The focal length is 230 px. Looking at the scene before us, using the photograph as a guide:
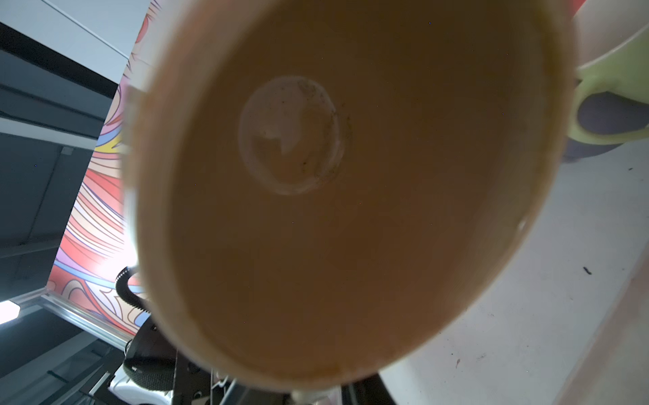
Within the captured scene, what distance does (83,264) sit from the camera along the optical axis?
0.720m

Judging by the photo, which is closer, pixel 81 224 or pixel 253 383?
pixel 253 383

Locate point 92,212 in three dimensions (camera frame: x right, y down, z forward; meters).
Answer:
(-0.685, 0.031, 0.710)

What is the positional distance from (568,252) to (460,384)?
6.87 inches

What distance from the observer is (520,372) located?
0.209 meters

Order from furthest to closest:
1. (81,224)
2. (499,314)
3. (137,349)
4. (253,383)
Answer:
(81,224)
(499,314)
(137,349)
(253,383)

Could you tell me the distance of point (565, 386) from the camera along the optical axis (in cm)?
17.6

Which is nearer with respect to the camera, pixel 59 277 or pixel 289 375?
pixel 289 375

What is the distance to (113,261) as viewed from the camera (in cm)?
71.2

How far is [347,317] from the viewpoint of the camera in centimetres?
7.4

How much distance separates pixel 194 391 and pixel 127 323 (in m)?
0.816

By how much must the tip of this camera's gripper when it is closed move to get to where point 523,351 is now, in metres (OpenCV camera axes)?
(0.202, 0.082, 0.120)

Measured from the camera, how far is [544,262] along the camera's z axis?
0.228m

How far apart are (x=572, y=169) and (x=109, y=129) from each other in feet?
3.357

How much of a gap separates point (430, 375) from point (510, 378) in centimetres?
11.8

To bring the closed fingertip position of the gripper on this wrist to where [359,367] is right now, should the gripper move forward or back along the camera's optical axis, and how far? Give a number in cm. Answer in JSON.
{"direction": "back", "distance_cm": 3.3}

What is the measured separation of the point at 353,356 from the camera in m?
0.064

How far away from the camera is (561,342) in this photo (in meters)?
0.190

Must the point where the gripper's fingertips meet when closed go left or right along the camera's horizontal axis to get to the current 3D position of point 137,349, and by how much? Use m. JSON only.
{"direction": "left", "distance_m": 0.140}

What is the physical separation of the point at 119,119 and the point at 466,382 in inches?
38.64

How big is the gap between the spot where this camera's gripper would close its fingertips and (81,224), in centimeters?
95.3

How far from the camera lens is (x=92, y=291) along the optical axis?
722 mm

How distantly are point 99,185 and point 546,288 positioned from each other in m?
1.014

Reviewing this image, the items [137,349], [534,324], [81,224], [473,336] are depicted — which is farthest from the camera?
[81,224]

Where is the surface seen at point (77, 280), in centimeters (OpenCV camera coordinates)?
(-74.7, 23.5, 72.5)

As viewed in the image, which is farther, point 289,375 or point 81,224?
point 81,224

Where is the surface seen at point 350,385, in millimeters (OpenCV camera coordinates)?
(11, 46, 61)
